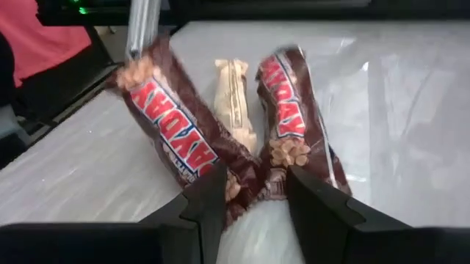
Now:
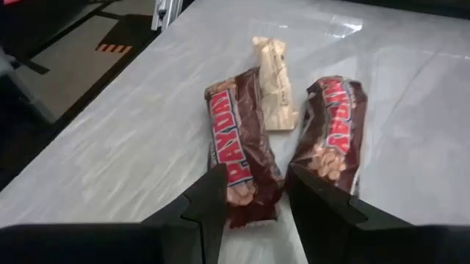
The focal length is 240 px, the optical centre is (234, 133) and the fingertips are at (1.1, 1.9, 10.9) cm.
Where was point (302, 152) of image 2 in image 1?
[265, 150]
